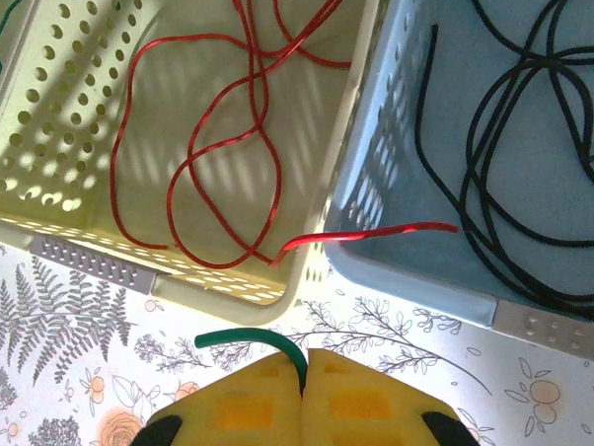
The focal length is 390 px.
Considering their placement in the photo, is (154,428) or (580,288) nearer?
(154,428)

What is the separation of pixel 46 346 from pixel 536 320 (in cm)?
31.5

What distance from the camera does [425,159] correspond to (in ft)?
0.705

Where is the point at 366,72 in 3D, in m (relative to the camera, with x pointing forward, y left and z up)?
(0.159, -0.029, 0.062)

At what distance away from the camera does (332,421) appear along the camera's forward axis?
0.062 meters

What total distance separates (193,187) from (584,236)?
0.231 meters

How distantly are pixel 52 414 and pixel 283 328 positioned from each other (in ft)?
0.608

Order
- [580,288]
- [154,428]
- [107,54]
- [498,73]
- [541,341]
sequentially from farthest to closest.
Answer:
[107,54], [498,73], [580,288], [541,341], [154,428]

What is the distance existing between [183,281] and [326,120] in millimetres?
138

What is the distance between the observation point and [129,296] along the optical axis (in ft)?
0.887

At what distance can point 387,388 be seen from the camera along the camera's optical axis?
0.234 ft

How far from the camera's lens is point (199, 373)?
243mm

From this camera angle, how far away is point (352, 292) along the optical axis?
0.737 ft

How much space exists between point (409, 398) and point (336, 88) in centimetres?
21.6

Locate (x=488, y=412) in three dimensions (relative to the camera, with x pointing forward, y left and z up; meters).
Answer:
(0.192, -0.097, -0.096)

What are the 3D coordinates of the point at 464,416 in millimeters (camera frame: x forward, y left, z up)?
(195, -86, -99)

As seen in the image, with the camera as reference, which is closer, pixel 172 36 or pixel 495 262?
pixel 495 262

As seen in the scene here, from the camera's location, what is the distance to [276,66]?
0.866 ft

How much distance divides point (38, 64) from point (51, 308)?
17.4 centimetres

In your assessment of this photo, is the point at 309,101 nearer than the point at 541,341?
No

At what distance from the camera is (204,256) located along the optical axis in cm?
25.4

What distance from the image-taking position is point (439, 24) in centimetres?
23.5

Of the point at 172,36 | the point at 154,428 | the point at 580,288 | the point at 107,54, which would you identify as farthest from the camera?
the point at 172,36
